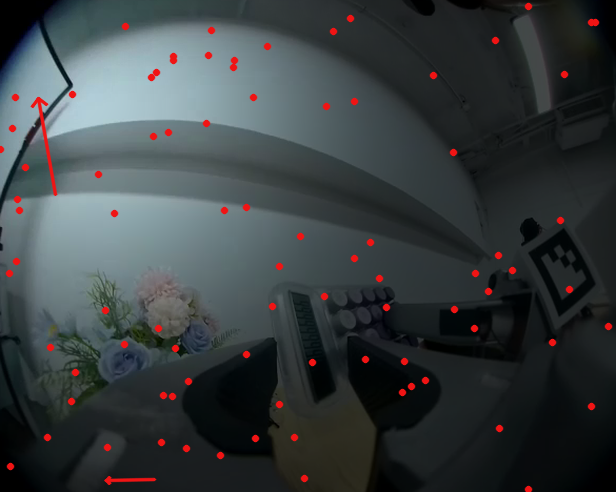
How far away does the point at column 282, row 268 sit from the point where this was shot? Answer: 48.4 cm
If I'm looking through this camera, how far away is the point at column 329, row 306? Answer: 11.8 cm
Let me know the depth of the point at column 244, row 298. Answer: 41.9 cm
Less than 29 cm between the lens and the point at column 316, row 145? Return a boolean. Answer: false
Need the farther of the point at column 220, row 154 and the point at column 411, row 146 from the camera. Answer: the point at column 411, row 146
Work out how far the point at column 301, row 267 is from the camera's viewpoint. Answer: 51.0 cm
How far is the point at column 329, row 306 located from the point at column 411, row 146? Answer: 110.6 cm
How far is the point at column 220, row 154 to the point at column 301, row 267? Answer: 44.7 cm
